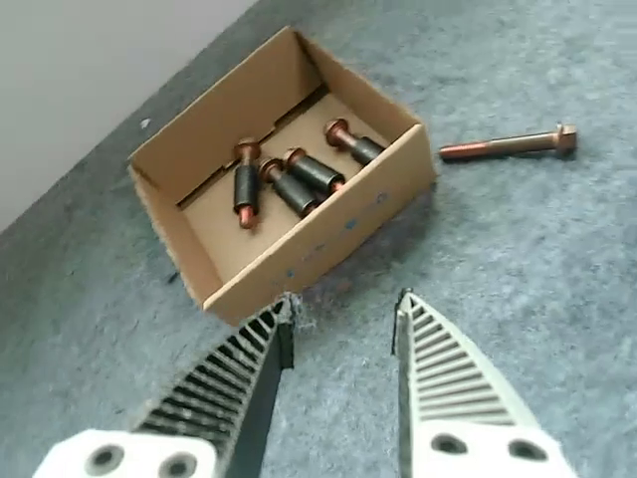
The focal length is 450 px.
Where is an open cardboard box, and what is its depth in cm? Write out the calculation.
Position in the image: (329, 226)
Edges: (173, 260), (377, 89)
Apparent size = √((377 − 173)² + (260 − 89)²) = 266 px
Physical size ≈ 15.8 cm
Depth = focal length × physical size / apparent size = 450 × 15.8 / 266 = 26.7 cm
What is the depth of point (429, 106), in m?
0.307
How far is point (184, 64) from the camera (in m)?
0.452
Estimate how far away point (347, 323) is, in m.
0.260
